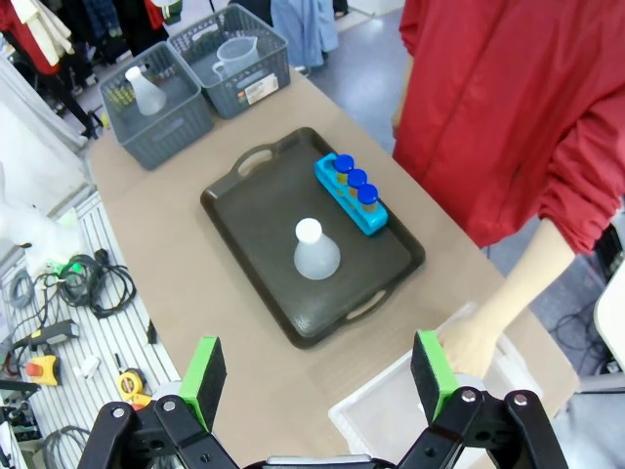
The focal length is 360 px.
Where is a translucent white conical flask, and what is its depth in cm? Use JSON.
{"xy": [317, 254], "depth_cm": 56.2}
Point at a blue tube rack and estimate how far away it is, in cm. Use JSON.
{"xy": [372, 222], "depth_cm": 61.7}
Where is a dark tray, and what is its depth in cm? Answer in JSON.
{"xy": [257, 204], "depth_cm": 71.4}
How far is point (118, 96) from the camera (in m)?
0.837
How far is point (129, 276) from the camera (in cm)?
83.7
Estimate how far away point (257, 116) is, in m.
0.813
